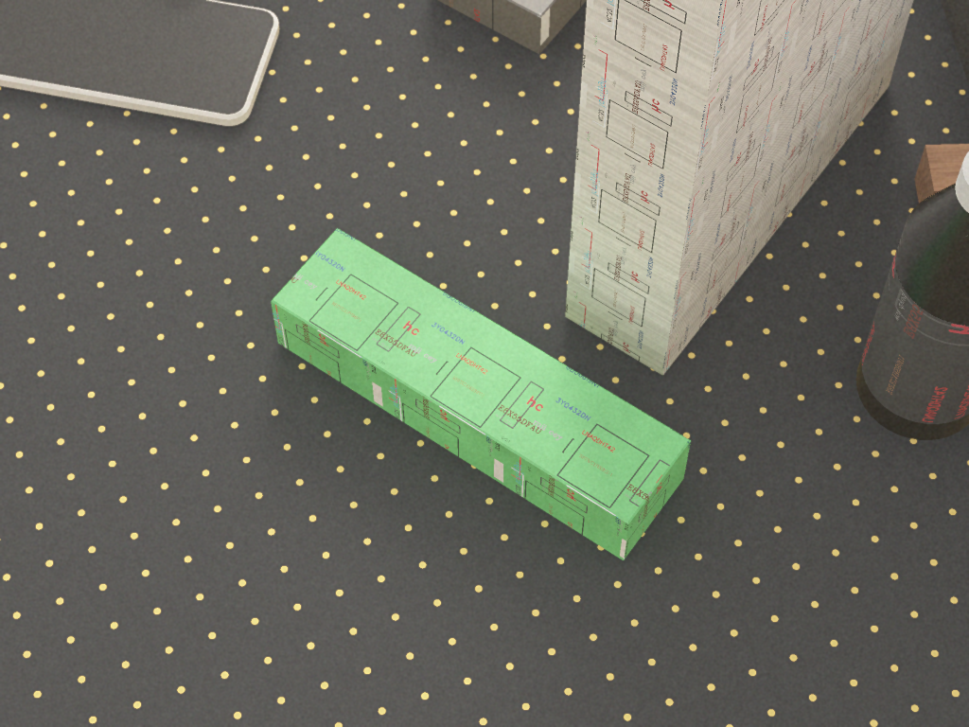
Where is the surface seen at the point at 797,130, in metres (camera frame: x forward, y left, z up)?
(0.835, -0.137, 0.102)

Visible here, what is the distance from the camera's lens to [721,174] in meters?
0.766

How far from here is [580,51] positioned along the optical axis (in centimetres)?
96.1

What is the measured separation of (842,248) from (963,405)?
4.38 inches

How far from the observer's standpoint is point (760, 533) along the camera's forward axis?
82.5 centimetres

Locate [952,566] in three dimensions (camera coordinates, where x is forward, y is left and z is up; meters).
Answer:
(0.817, -0.200, -0.087)

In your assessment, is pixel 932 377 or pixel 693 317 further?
pixel 693 317

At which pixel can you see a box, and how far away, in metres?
(482, 392), 0.818 metres

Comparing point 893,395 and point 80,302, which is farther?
point 80,302

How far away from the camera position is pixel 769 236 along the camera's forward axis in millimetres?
899

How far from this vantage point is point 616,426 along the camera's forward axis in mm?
809

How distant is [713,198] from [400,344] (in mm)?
152

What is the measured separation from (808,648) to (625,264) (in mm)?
179

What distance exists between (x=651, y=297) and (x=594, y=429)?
0.205 feet

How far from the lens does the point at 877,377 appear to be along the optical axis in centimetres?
83.1

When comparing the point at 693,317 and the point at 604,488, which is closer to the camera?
the point at 604,488

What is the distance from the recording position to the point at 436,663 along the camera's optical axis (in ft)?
2.605

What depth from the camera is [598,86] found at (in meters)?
0.729
